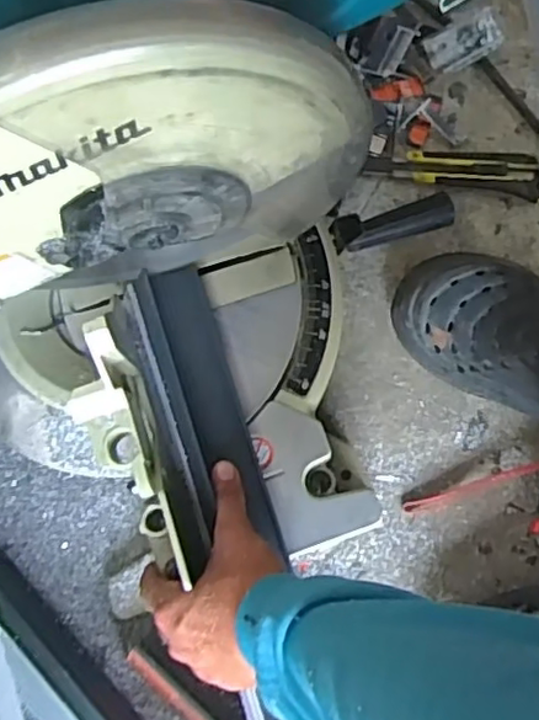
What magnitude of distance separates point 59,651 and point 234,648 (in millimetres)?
208

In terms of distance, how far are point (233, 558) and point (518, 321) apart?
0.976ft

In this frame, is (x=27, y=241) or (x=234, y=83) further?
(x=27, y=241)

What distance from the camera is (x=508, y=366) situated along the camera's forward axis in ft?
1.874

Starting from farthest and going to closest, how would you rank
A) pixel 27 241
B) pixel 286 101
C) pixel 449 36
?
1. pixel 449 36
2. pixel 27 241
3. pixel 286 101

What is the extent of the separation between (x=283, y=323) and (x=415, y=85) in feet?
0.974

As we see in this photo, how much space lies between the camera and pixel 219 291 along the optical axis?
0.588 metres

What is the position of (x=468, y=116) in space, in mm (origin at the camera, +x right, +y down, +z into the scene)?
(194, -237, 695)

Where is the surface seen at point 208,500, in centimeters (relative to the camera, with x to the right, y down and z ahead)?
(-4.2, 9.8, 52.3)

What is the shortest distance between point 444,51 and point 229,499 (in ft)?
1.528

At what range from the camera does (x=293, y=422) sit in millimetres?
561

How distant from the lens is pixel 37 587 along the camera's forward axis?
0.612m

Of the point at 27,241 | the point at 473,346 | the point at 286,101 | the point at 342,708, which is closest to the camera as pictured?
the point at 342,708

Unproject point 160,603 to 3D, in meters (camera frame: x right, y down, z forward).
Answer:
(-0.068, 0.153, 0.476)

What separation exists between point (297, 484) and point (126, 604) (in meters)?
0.166

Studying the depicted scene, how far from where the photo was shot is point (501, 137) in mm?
685

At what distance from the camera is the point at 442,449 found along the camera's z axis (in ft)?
2.072

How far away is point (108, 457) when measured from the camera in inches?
18.92

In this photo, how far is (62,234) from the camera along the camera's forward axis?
1.378 feet

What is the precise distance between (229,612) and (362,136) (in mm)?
291

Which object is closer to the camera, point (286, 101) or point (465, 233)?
point (286, 101)

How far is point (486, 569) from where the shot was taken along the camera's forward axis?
602 millimetres

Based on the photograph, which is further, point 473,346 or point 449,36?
point 449,36
